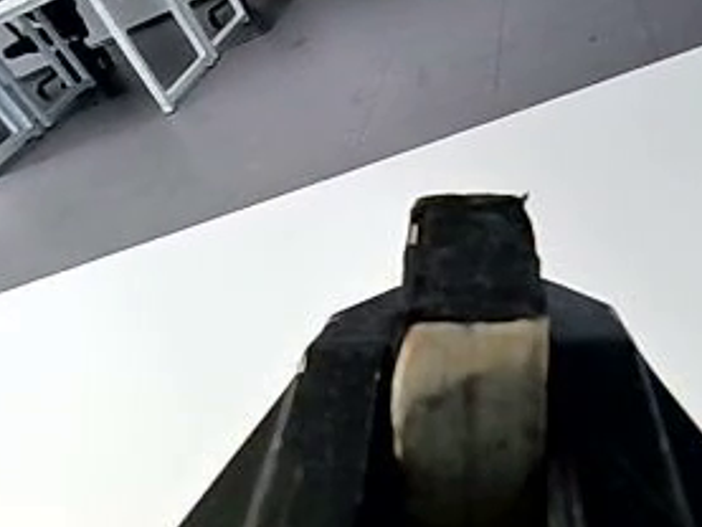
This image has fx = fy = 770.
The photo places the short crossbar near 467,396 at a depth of 6.4 cm.
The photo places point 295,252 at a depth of 43.9 cm.
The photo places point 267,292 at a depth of 41.9 cm.
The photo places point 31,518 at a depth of 36.5 cm.
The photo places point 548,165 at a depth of 37.4 cm.
